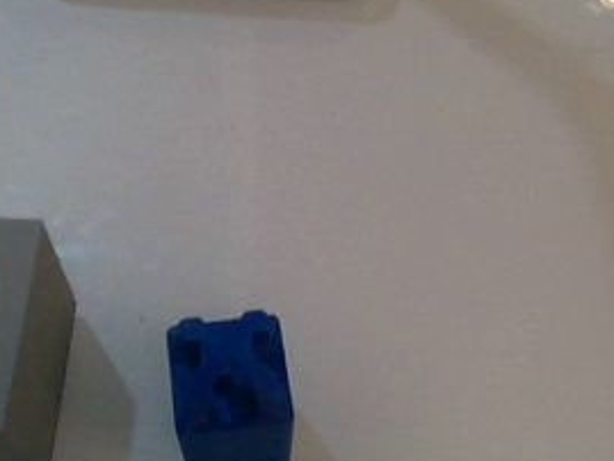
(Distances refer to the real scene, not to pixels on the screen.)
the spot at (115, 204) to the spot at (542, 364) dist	22.5 cm
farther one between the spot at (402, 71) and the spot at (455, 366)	The spot at (402, 71)
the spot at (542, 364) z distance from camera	43.5 cm
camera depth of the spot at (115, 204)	46.6 cm
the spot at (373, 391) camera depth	42.1 cm
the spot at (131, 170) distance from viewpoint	47.8 cm
